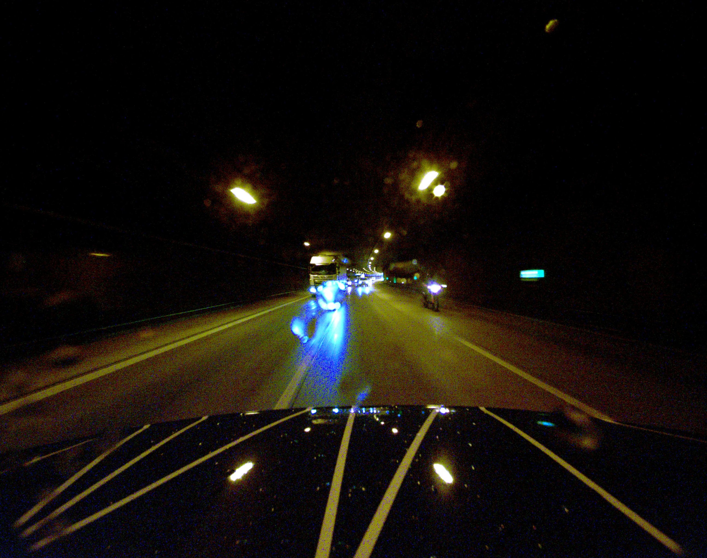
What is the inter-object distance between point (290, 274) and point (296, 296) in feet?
25.9

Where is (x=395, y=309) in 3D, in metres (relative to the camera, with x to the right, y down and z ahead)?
(2.13, 1.43, 12.92)

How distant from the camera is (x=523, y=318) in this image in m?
9.10

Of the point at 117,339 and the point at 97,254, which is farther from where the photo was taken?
the point at 97,254

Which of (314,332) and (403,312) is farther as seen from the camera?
(403,312)

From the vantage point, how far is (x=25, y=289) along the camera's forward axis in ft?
20.9

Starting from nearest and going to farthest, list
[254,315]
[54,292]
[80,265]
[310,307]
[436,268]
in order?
[54,292] < [80,265] < [254,315] < [310,307] < [436,268]

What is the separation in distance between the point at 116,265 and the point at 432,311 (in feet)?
41.7

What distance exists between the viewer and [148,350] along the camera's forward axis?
641 cm

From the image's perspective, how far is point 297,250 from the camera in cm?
2637

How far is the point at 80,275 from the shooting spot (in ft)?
25.2

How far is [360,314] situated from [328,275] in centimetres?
1136

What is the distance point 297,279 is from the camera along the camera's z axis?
35942mm

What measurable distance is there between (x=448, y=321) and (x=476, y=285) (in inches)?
303

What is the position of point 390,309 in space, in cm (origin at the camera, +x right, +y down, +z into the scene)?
(184, 144, 1296)

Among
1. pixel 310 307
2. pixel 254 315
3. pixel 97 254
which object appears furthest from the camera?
pixel 310 307

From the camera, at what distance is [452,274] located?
19358 millimetres

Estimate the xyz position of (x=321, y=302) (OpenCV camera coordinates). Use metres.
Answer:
(-2.37, 1.52, 17.92)

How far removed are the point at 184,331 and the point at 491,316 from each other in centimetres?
1143

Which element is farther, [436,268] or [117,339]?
[436,268]

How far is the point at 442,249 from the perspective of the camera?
21111 mm

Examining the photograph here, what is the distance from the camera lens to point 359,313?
12144 mm

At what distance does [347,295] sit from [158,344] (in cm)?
1902
